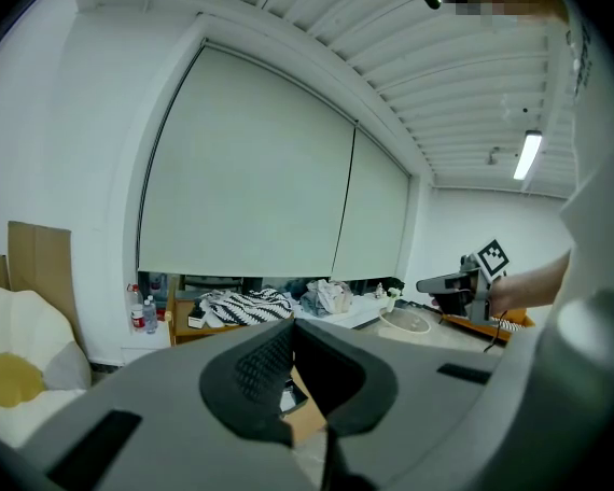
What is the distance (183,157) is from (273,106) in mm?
834

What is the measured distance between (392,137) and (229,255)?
95.61 inches

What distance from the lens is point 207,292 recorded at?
1.526 metres

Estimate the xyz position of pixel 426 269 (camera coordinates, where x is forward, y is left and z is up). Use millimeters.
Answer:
(3200, -2637, -544)

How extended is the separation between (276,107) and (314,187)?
31.05 inches

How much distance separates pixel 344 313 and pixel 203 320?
4.988 feet

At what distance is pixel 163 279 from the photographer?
3.895 ft

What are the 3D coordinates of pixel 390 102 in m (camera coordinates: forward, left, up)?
(1.481, -1.045, 1.714)

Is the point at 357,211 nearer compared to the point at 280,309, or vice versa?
the point at 280,309

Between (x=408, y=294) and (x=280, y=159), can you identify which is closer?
(x=280, y=159)

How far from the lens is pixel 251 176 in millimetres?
1115

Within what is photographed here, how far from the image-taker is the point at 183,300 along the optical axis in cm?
79.0

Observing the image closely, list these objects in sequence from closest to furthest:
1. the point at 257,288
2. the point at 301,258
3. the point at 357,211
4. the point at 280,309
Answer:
the point at 280,309 → the point at 257,288 → the point at 301,258 → the point at 357,211

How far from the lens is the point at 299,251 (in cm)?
150.1

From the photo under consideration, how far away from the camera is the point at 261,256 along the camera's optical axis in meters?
1.284

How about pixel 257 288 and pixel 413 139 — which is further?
pixel 413 139

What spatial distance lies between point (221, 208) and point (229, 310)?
695mm

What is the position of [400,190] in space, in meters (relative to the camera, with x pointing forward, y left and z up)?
(2.511, -1.594, 0.931)

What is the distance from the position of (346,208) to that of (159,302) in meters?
2.005

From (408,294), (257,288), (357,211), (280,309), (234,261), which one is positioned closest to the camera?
(280,309)

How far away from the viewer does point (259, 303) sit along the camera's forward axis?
37.43 inches

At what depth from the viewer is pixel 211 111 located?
0.835m

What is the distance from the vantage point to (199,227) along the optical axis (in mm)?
970
